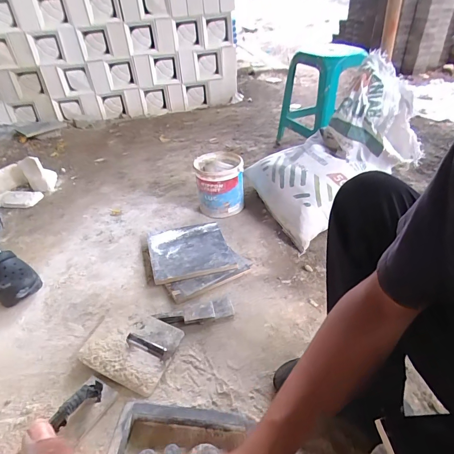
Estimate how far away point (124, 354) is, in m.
0.756
